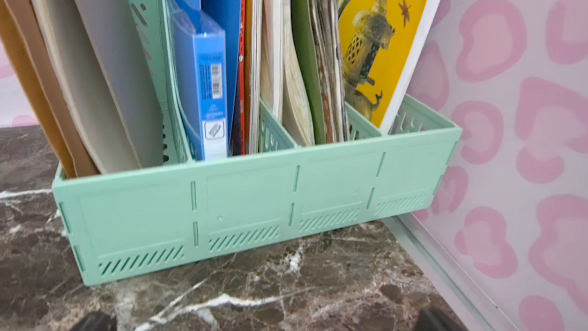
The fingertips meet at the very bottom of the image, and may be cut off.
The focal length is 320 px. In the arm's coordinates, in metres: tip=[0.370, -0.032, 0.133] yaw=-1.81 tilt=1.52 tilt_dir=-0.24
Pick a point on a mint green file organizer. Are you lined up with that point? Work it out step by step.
Mint green file organizer: pixel (252, 207)
Spot straight below the gripper: below the image
Offset right in the image ~ -0.003 m
Offset up in the image ~ 0.136 m
Image right, in the arm's axes = (cos(yaw), sin(yaw)) = (cos(-1.81), sin(-1.81)) = (-0.237, -0.972)
Image up, in the arm's axes = (-sin(yaw), cos(yaw)) = (0.972, -0.237)
Move = offset right * image right + offset up * image up = -0.003 * (-0.237, -0.972) + 0.136 * (0.972, -0.237) = (0.133, -0.029) m
New position = tip + move = (0.370, -0.032) + (0.133, -0.029) = (0.503, -0.061) m
Length of the move = sqrt(0.133**2 + (-0.029)**2) = 0.136 m
Lined up (within 0.02 m)? 0.136 >= 0.02, so no
